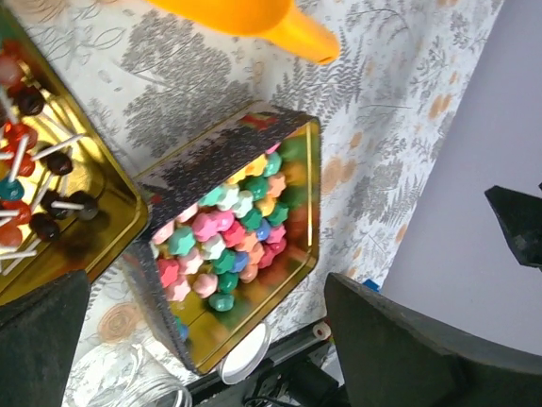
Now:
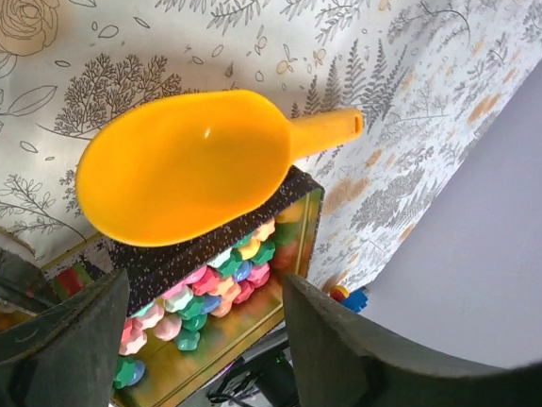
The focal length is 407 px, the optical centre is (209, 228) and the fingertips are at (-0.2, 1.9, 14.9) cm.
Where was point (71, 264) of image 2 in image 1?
[132, 188]
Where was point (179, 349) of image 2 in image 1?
[215, 311]
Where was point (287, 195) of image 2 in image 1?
[292, 123]
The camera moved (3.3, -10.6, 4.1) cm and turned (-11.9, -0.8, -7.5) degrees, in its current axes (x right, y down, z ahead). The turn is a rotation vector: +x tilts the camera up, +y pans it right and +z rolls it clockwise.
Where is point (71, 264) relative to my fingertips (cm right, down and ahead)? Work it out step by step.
Same point in image 1: (132, 188)
Lens distortion: small
Corrected for the turn = (132, 188) rotated by (11.9, 0.8, 7.5) degrees = (146, 90)
Parallax in y = 90 - 264 = -174 px
Pixels from centre = 90 - 228 = -138 px
Depth = (focal length * move down - pixels from centre * move ahead) / parallax = (407 * (-10.6) - (-138) * 4.1) / (-174) = (-4314.2 - (-565.8)) / (-174) = -3748.4 / (-174) = 21.5 cm
Right of the camera = (x - centre x) * depth / focal length = (71 - 209) * 21.5 / 407 = -7.3 cm
Down from the camera = (y - centre y) * depth / focal length = (264 - 228) * 21.5 / 407 = 1.9 cm
Offset = (right, down, depth) - fingertips = (-7.3, 1.9, 21.5) - (-0.2, 1.9, 14.9) = (-7.1, 0.0, 6.6) cm
Would closing now pinch that exact spot? no
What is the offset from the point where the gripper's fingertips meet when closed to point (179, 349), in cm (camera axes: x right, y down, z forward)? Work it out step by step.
Same point in image 1: (215, 311)
Lens distortion: small
Corrected for the turn = (215, 311) rotated by (11.9, 0.8, 7.5) degrees = (215, 226)
Parallax in y = 226 - 349 = -123 px
Pixels from centre = 226 - 228 = -2 px
Depth = (focal length * move down - pixels from centre * move ahead) / parallax = (407 * (-10.6) - (-2) * 4.1) / (-123) = (-4314.2 - (-8.2)) / (-123) = -4306 / (-123) = 35.0 cm
Right of the camera = (x - centre x) * depth / focal length = (179 - 209) * 35.0 / 407 = -2.6 cm
Down from the camera = (y - centre y) * depth / focal length = (349 - 228) * 35.0 / 407 = 10.4 cm
Offset = (right, down, depth) - fingertips = (-2.6, 10.4, 35.0) - (-0.2, 1.9, 14.9) = (-2.4, 8.5, 20.1) cm
Would closing now pinch that exact spot? no
